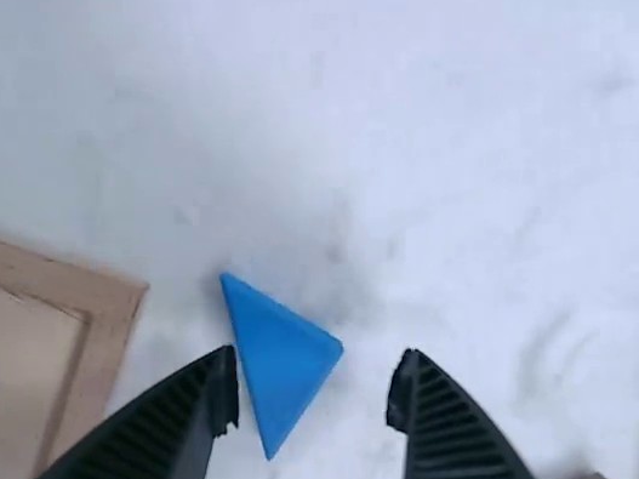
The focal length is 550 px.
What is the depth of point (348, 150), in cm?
12.7
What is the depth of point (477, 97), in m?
0.125
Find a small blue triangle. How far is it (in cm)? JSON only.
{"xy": [290, 355], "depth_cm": 12.3}
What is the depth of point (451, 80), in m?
0.124
